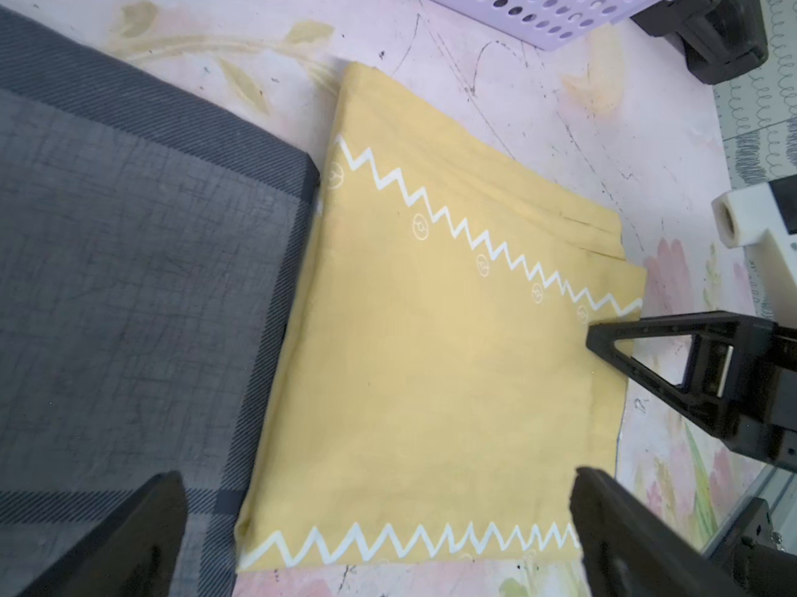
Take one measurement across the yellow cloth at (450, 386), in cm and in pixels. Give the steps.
Physical size ≈ 20.5 cm
Edges: (409, 561), (506, 157)
Size in the image = √((506 − 409)² + (561 − 157)²) = 415 px
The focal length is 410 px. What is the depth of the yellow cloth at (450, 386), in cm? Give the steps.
Distance from the camera = focal length × physical size / size in the image = 410 × 20.5 / 415 = 20.3 cm
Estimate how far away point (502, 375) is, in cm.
22.3
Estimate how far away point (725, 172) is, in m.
0.53
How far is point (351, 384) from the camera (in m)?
0.17
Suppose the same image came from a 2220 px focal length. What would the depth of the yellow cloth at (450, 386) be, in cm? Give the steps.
Distance from the camera = focal length × physical size / size in the image = 2220 × 20.5 / 415 = 109.7 cm
